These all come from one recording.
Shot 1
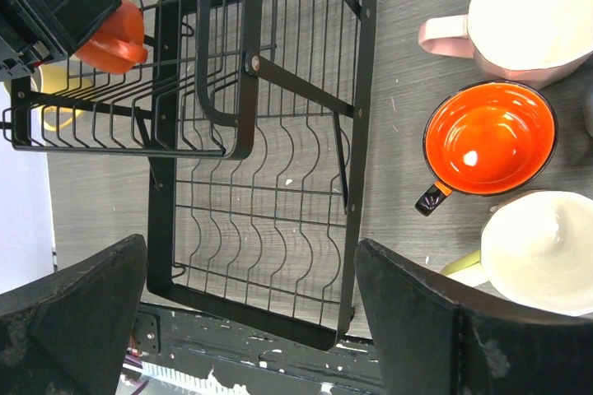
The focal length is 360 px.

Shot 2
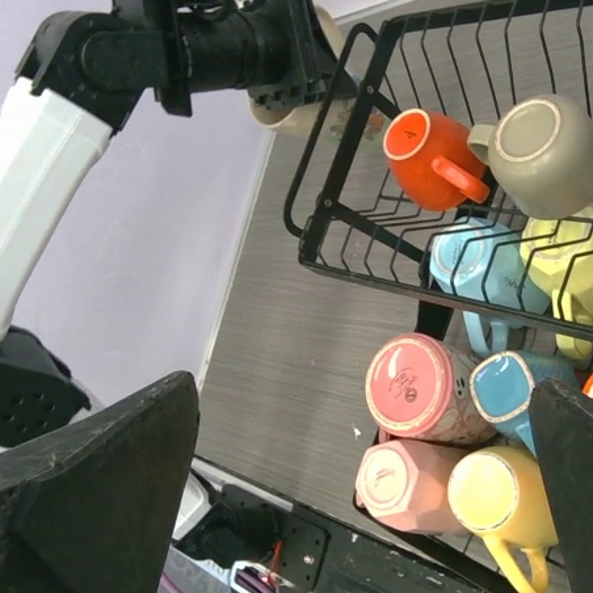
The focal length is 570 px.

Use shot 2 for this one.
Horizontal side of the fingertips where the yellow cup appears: right
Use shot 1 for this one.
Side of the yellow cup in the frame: left.
